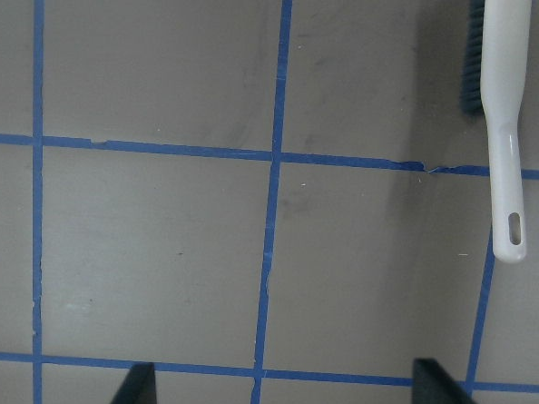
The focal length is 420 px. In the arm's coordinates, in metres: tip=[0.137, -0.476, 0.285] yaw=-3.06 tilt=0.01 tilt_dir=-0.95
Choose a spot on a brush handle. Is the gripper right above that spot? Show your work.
Brush handle: pixel (507, 17)
Spot straight below the gripper: (263, 248)
Offset right in the image ≈ 0.213 m
Offset up in the image ≈ 0.211 m
Image right, in the arm's axes = (cos(yaw), sin(yaw)) = (cos(-3.06), sin(-3.06)) = (-0.997, -0.082)
Image up, in the arm's axes = (-sin(yaw), cos(yaw)) = (0.082, -0.997)
Move = offset right × image right + offset up × image up = 0.213 × (-0.997, -0.082) + 0.211 × (0.082, -0.997) = (-0.195, -0.228) m
Target = tip + move = (0.137, -0.476) + (-0.195, -0.228) = (-0.058, -0.704) m
Distance to move = √((-0.195)² + (-0.228)²) = 0.300 m
Lined up (within 0.02 m)? 0.300 ≥ 0.02, so no
